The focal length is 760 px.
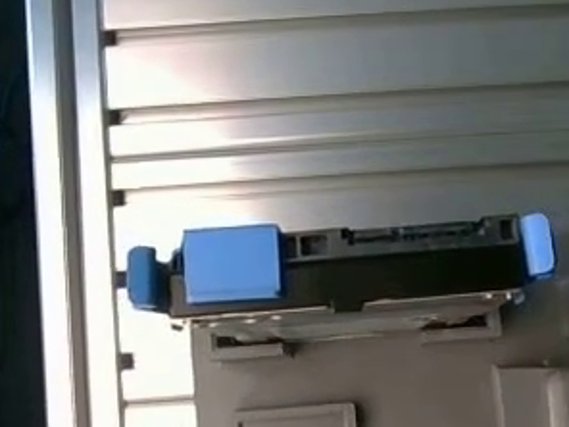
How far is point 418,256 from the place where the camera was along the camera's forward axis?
0.695ft

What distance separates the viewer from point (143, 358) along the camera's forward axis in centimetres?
37.3

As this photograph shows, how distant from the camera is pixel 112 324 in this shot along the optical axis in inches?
14.75

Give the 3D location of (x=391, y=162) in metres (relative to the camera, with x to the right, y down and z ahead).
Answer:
(0.053, -0.025, 0.375)

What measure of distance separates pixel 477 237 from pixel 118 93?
23.7 centimetres

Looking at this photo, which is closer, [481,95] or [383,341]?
[383,341]

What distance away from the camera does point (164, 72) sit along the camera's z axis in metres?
0.395

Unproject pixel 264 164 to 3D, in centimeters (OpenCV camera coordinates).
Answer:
(-0.9, -2.3, 38.2)

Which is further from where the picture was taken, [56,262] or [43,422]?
[43,422]

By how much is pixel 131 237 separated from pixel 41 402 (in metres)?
0.890

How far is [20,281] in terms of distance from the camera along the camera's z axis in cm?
121.8

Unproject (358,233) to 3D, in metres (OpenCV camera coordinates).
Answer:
(0.021, 0.006, 0.216)

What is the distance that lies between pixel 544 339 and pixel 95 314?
0.708 ft

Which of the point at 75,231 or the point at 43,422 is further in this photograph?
the point at 43,422

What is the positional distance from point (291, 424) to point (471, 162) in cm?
15.3

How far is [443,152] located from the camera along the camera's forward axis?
373mm

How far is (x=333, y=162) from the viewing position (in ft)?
1.241

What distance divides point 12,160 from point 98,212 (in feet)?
3.073

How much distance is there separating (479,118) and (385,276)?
187 millimetres

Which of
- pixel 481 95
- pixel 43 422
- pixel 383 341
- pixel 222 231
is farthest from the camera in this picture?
pixel 43 422

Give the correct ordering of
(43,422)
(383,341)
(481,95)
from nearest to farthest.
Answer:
(383,341), (481,95), (43,422)

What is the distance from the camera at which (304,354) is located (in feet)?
1.159

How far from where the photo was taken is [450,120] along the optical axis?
0.375 m
